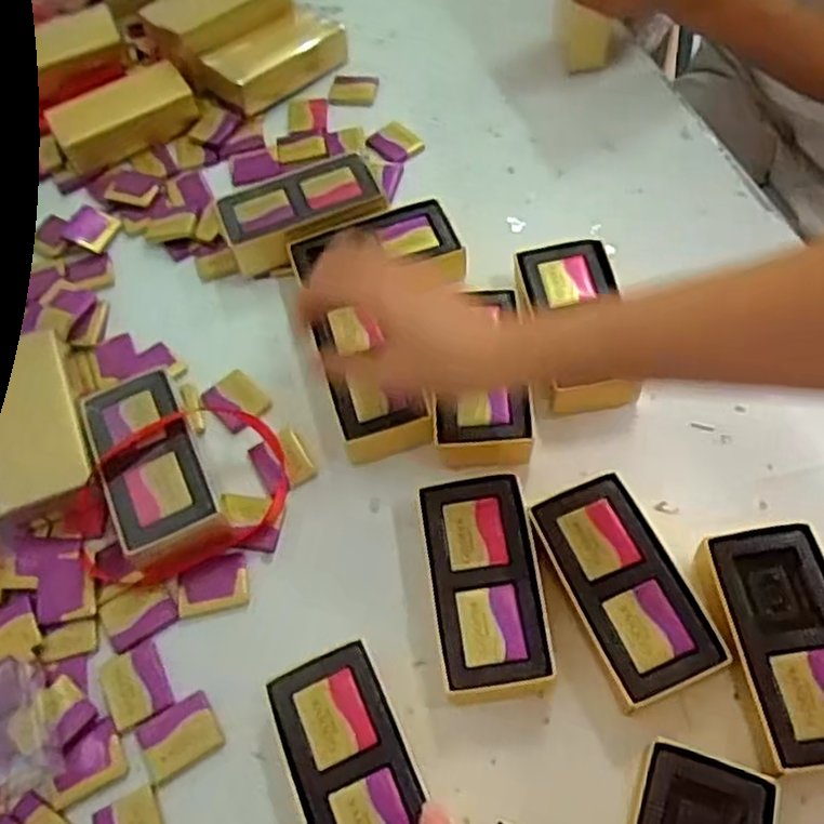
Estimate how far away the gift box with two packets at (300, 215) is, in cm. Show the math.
Opposite edges: (226, 242), (375, 177)
True span: about 11.9 cm
Span in the image = sqrt((375 - 226)^2 + (242 - 177)^2) = 163 px
Focal length: about 770 px
Distance = focal length * true span / span in the image = 770 * 11.9 / 163 = 56.2 cm
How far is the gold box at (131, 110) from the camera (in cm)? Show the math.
Opposite edges: (59, 148), (189, 87)
True span: about 12.0 cm
Span in the image = sqrt((189 - 59)^2 + (148 - 87)^2) = 144 px
Distance = focal length * true span / span in the image = 770 * 12.0 / 144 = 64.2 cm
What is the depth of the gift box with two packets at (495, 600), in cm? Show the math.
Opposite edges: (464, 479), (501, 695)
True span: about 11.9 cm
Span in the image = sqrt((501 - 464)^2 + (695 - 479)^2) = 219 px
Distance = focal length * true span / span in the image = 770 * 11.9 / 219 = 41.8 cm
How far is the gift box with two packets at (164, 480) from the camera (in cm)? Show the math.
Opposite edges: (115, 385), (179, 550)
True span: about 10.7 cm
Span in the image = sqrt((179 - 115)^2 + (550 - 385)^2) = 177 px
Distance = focal length * true span / span in the image = 770 * 10.7 / 177 = 46.5 cm
